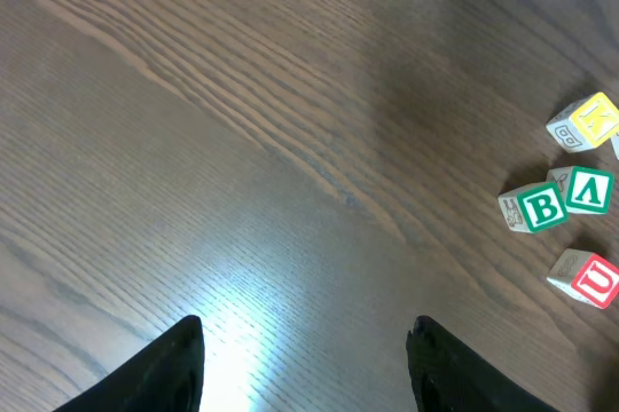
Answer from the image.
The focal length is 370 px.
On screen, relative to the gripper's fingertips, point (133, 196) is higher.
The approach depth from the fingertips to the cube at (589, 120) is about 7.7 in.
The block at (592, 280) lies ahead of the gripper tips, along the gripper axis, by 5.7 in.
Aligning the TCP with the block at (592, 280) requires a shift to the right.
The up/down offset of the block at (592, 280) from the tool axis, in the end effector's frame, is 3.6 in down.
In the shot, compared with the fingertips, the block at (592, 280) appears higher.
